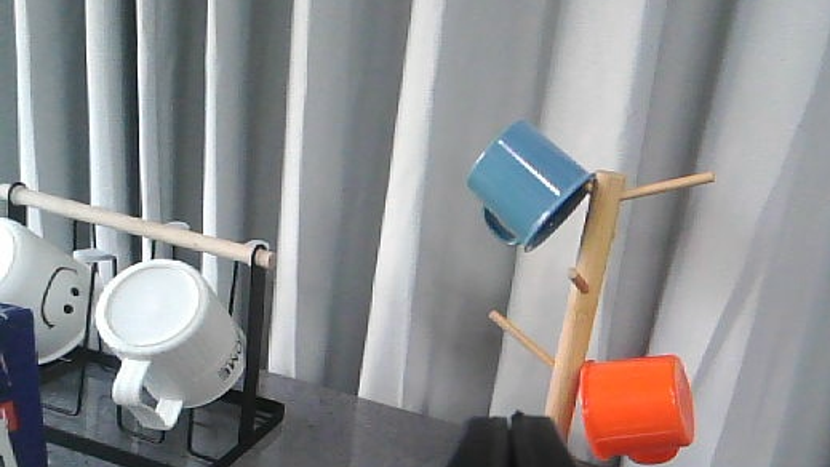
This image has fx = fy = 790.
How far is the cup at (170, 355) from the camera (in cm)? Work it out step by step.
True span ≈ 11.5 cm
Edges: (117, 275), (203, 404)
Span in the image = √((203 − 117)² + (404 − 275)²) = 155 px
Distance = focal length × true span / span in the image = 790 × 11.5 / 155 = 58.6 cm
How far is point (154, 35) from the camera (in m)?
0.729
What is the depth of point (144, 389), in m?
0.569
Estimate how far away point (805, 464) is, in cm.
70.8
